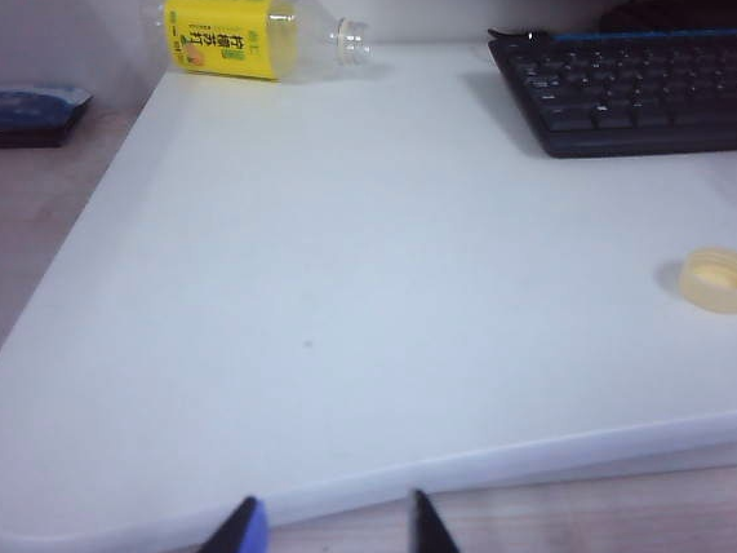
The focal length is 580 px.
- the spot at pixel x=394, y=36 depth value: 54 centimetres.
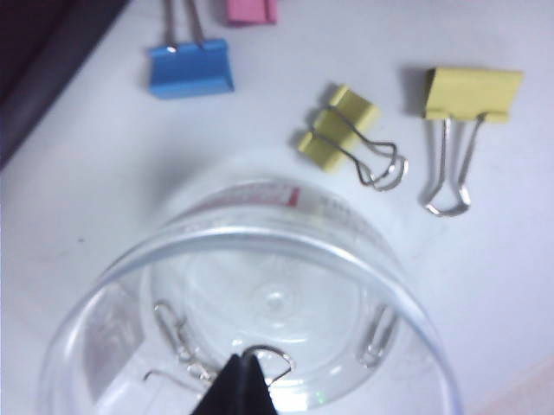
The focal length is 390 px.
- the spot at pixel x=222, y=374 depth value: 9 centimetres.
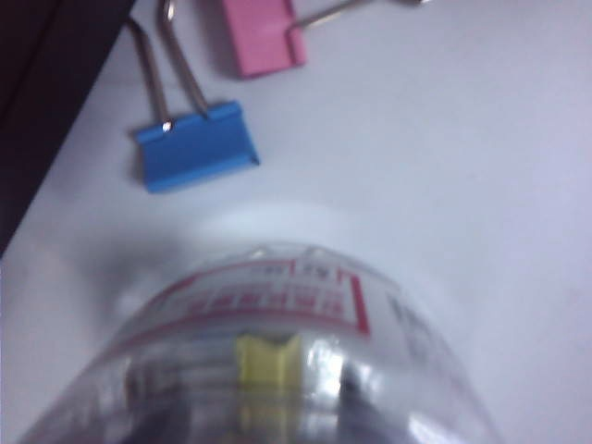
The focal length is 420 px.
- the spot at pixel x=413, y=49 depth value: 9 centimetres.
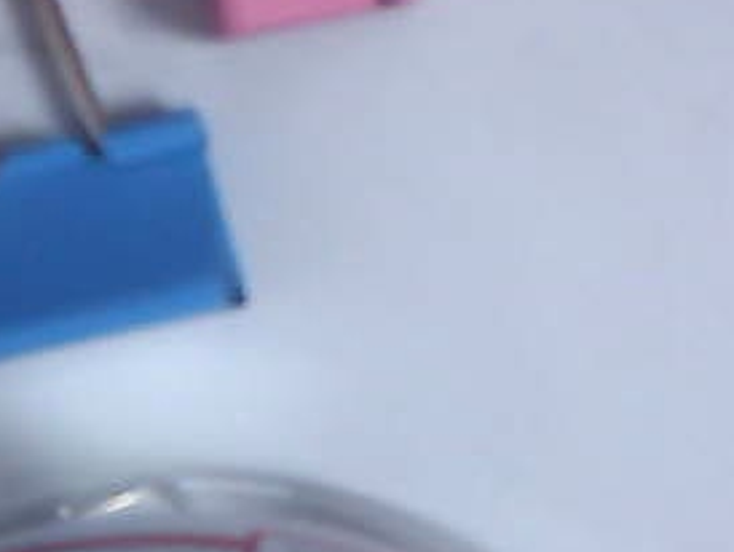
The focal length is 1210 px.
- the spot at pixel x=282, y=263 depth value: 9 centimetres.
